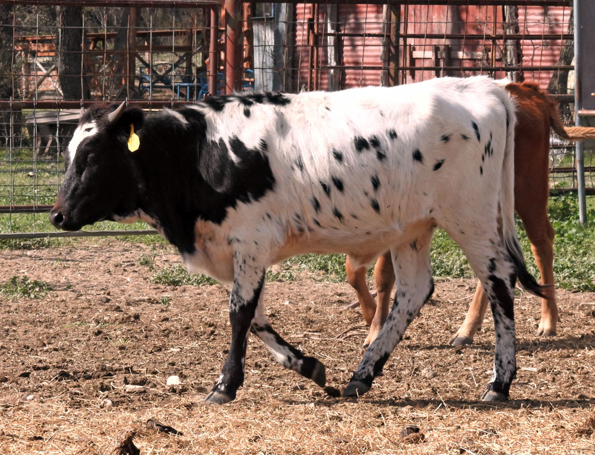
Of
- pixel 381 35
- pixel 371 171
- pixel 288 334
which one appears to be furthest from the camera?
pixel 381 35

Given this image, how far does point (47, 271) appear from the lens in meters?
16.8

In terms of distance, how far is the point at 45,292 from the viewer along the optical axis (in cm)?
1501

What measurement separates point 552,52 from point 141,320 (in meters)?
28.2

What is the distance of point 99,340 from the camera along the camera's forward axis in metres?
12.2

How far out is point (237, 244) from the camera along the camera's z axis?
962cm

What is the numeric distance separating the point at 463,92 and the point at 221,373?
92.4 inches

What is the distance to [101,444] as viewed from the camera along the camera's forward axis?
786 centimetres

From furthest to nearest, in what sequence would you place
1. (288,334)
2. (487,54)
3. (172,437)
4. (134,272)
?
1. (487,54)
2. (134,272)
3. (288,334)
4. (172,437)

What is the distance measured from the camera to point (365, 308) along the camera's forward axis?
12.6 meters

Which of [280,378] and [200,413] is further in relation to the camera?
[280,378]

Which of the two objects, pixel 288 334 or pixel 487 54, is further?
pixel 487 54

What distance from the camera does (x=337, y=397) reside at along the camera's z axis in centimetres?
984

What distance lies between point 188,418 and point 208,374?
195 cm

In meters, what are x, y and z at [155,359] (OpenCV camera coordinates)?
(-1.01, 0.94, 11.32)

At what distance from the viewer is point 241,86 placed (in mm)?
16875

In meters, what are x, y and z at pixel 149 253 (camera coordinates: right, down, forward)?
(-1.74, 0.30, 18.70)

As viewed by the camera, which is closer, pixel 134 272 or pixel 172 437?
pixel 172 437

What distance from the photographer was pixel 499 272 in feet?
32.2

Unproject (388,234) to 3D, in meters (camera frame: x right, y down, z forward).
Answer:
(0.57, 0.04, 9.87)

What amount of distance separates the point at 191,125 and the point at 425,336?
3.35 m

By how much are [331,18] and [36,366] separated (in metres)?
31.7

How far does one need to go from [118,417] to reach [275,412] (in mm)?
885
